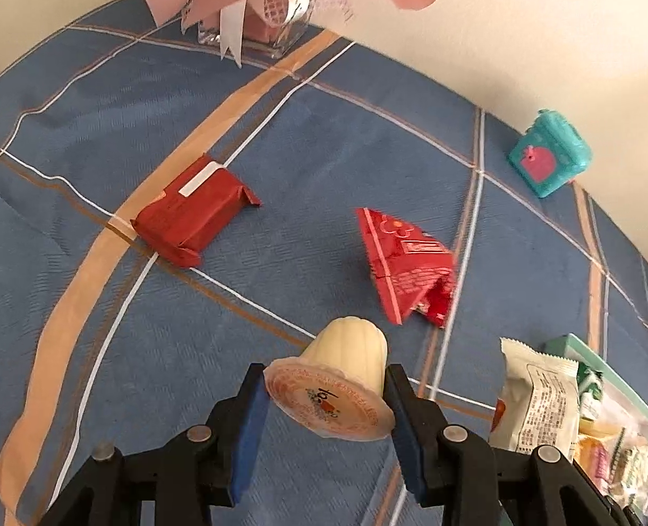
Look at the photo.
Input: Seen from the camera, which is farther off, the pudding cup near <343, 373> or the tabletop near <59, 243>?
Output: The tabletop
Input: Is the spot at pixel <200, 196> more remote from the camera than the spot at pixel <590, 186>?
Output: No
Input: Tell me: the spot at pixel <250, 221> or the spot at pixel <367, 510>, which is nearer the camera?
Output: The spot at pixel <367, 510>
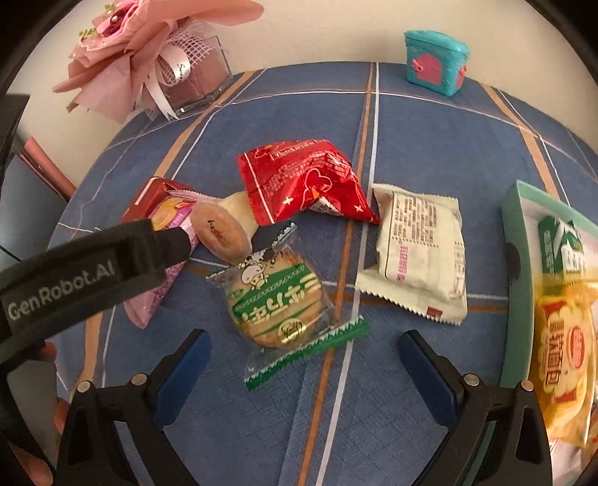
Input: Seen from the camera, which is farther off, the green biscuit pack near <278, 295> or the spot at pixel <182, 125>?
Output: The spot at pixel <182, 125>
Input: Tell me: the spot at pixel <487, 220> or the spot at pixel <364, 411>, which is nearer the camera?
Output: The spot at pixel <364, 411>
